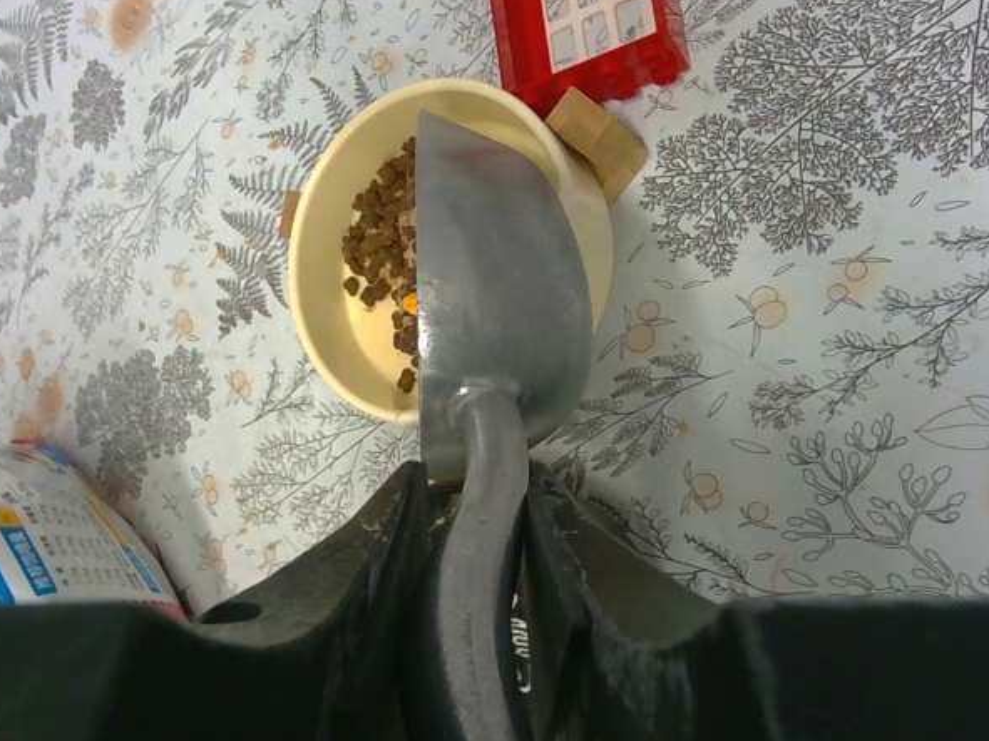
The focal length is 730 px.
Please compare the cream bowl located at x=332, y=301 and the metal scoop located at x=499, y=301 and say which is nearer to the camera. The metal scoop.
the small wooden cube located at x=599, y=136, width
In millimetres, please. Roughly 18 millimetres.
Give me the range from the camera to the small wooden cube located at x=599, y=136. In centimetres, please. Roughly 24.2 centimetres.
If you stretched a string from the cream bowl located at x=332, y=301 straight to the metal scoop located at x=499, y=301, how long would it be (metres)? Roughly 0.174 metres.
